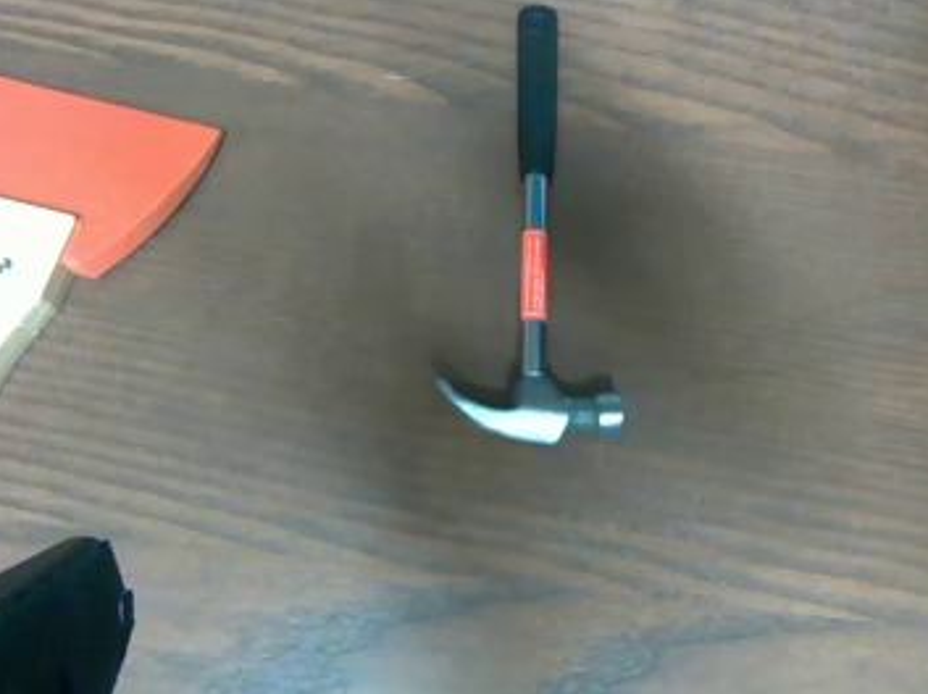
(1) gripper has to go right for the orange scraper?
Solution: nope
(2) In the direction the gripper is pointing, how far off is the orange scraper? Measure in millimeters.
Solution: 233 millimetres
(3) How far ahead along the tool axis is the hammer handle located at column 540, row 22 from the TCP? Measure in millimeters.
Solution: 301 millimetres
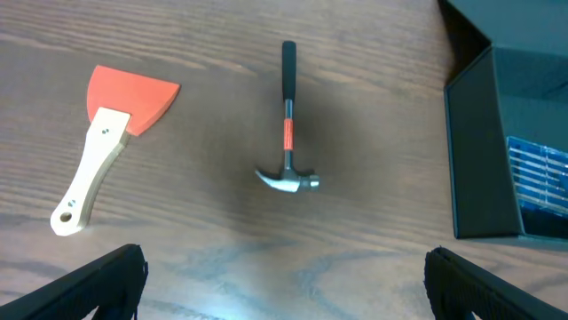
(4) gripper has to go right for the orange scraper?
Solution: nope
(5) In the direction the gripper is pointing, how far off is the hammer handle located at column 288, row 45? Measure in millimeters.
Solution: 302 millimetres
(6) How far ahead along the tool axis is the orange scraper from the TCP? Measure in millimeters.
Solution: 237 millimetres
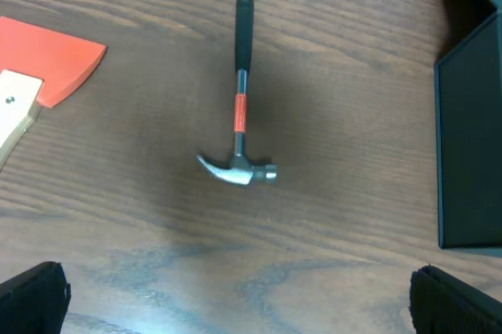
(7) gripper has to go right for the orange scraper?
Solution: nope
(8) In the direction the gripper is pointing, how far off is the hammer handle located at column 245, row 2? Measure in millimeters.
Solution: 300 millimetres
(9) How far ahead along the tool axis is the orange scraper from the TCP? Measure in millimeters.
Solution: 236 millimetres
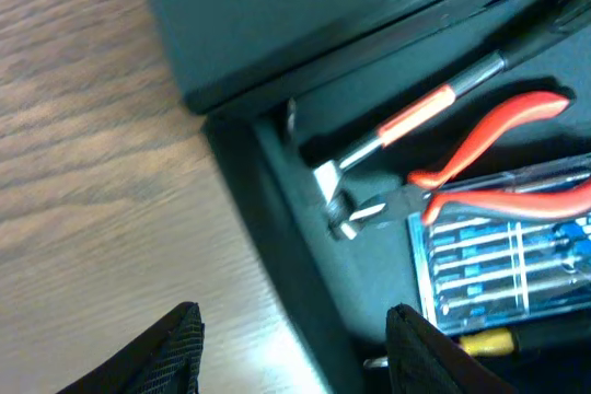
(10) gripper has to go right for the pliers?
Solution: yep
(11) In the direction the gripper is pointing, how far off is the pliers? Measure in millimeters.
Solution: 82 millimetres
